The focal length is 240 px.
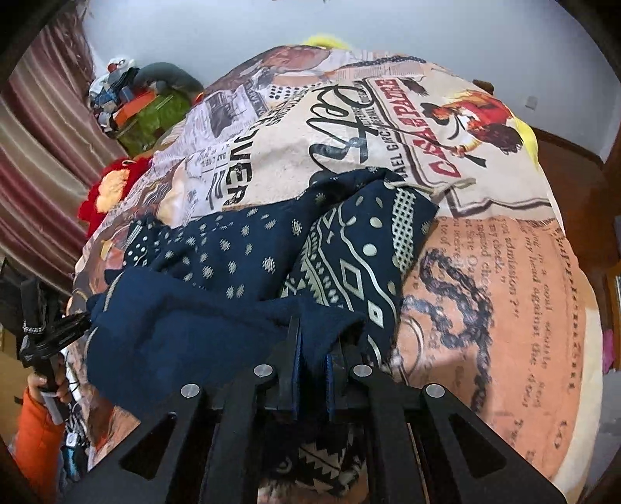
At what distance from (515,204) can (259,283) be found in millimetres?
256

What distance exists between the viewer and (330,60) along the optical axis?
0.43m

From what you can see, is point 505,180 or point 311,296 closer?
point 311,296

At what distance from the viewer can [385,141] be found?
22.9 cm

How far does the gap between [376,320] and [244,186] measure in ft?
0.79

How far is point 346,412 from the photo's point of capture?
62mm

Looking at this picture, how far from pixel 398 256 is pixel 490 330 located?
8.3cm

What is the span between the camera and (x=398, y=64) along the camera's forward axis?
35.1 cm

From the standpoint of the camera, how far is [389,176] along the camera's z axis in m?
0.18

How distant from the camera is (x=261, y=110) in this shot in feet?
1.45

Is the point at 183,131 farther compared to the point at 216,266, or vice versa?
the point at 183,131

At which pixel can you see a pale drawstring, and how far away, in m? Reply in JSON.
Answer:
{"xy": [438, 192], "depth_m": 0.194}

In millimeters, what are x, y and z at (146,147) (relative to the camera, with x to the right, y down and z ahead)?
(-1147, -789, 1207)

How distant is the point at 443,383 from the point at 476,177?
8.16 inches

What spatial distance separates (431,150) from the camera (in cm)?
22.8

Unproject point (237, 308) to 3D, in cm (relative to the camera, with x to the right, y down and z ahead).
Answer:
(-5.0, 3.1, 15.1)

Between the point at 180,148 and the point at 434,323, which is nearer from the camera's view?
the point at 434,323

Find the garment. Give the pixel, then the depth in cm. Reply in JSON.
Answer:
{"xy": [349, 252], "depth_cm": 15.0}

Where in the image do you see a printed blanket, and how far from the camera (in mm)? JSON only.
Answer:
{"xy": [504, 272], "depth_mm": 132}

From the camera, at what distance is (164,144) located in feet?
2.56

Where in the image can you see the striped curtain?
(43, 147)
